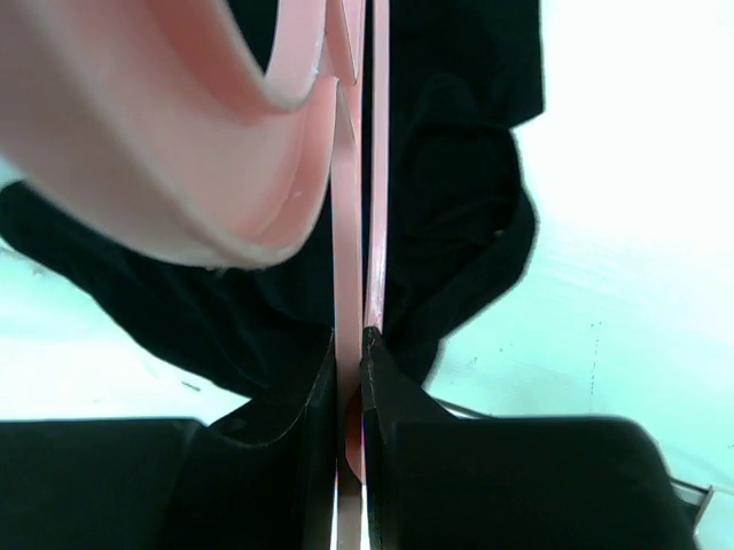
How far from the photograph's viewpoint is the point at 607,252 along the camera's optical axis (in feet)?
0.982

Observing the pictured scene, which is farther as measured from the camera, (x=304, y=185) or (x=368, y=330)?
(x=368, y=330)

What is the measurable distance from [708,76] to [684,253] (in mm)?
110

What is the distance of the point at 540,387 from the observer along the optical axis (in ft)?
1.043

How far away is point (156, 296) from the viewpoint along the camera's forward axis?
1.073 ft

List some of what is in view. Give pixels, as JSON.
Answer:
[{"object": "hanger", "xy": [353, 229]}]

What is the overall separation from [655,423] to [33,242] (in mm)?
466

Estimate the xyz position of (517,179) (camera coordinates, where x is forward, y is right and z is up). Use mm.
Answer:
(292, 96, 64)

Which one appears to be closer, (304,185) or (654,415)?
(304,185)

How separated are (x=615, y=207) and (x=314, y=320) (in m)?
0.213

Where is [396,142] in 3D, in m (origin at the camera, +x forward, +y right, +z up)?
(0.287, 0.017, 0.086)

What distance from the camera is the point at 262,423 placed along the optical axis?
7.4cm

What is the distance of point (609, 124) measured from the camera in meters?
0.288

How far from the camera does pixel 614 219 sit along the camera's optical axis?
0.296m

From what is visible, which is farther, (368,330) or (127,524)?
(368,330)

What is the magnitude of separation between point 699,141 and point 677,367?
0.486 feet

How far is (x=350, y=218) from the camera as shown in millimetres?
118

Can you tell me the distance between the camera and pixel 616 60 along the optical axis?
11.11 inches
